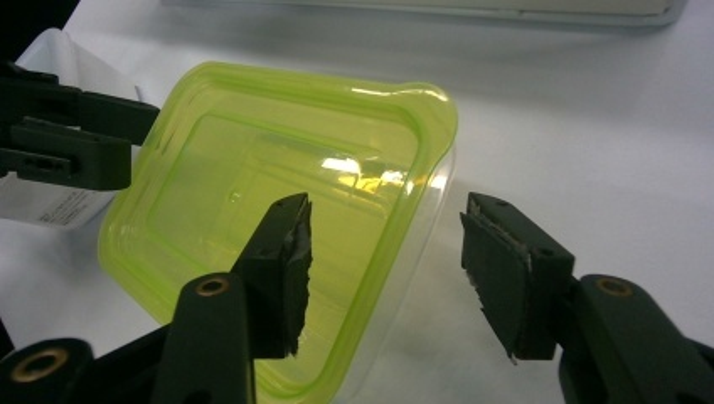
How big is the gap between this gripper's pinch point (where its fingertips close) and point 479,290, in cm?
3.3

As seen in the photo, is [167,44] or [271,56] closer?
[271,56]

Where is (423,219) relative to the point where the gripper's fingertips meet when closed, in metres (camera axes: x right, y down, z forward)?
(0.019, 0.001, 0.041)

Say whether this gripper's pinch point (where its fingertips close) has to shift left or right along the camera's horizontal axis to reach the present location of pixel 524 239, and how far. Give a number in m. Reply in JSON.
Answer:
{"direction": "right", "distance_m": 0.026}

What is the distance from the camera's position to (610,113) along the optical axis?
0.136 meters

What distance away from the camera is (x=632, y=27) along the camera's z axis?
140 millimetres

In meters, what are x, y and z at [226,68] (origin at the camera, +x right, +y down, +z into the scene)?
(-0.061, -0.063, 0.172)

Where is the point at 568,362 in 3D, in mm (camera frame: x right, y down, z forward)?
(40, 30, 68)

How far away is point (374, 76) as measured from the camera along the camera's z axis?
7.64 inches

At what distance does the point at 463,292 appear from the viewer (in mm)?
141

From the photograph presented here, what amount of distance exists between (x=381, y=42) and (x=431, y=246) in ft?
0.382

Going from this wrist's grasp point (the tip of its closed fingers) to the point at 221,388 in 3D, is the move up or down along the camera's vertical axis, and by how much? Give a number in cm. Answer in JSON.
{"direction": "down", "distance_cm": 1.7}

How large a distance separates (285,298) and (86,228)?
0.285 metres

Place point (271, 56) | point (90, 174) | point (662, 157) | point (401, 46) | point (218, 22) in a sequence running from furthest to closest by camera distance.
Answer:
point (218, 22)
point (271, 56)
point (401, 46)
point (90, 174)
point (662, 157)

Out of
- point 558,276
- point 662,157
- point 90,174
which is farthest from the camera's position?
point 90,174

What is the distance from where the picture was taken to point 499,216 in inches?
3.44

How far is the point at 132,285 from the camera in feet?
0.512

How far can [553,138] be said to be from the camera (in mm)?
142

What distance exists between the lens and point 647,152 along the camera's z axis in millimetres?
126

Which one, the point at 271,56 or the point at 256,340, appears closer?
the point at 256,340

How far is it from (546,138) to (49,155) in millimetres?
196

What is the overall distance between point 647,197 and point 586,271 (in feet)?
0.105

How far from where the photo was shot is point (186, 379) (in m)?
0.048

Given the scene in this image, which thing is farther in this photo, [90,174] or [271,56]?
[271,56]

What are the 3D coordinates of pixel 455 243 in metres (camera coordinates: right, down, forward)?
(0.040, 0.017, 0.148)

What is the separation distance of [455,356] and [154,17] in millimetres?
382

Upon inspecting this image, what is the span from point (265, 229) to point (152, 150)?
5.15 inches
